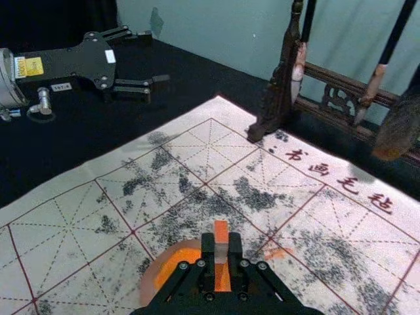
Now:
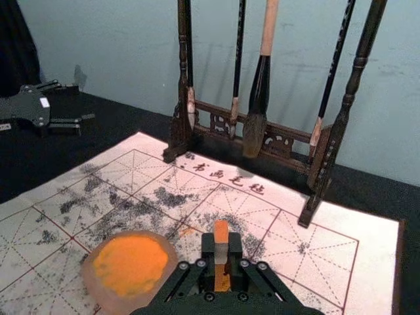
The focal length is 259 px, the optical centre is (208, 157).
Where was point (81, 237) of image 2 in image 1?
[142, 233]
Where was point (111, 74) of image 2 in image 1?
[191, 19]
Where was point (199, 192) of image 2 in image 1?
[294, 194]
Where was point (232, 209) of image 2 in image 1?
[343, 230]
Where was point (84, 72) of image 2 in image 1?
[161, 16]
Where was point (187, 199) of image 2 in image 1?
[277, 201]
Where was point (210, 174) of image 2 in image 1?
[310, 168]
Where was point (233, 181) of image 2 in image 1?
[343, 184]
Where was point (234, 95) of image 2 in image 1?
[382, 61]
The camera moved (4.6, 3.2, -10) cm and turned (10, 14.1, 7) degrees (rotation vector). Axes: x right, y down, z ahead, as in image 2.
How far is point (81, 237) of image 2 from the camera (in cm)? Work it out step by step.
Same point in image 1: (142, 233)
Lens distortion: small
With the camera's turn undone = (142, 233) rotated by (-10, -14.1, -7) degrees = (75, 310)
Disparity in y = 310 - 237 = 73 px
Pixels from centre = 310 - 157 = 153 px
Depth = (focal length * move down - pixels from centre * move ahead) / disparity = (259 * 3.2 - 153 * (-10)) / 73 = (828.8 - (-1530)) / 73 = 2358.8 / 73 = 32.3 cm
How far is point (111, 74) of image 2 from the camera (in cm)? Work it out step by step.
Same point in image 1: (191, 19)
Lens distortion: small
With the camera's turn undone = (191, 19) rotated by (-10, -14.1, -7) degrees = (114, 74)
Disparity in x = 114 - 111 = 3 px, too small to triangulate
Estimated depth: about 68.7 cm
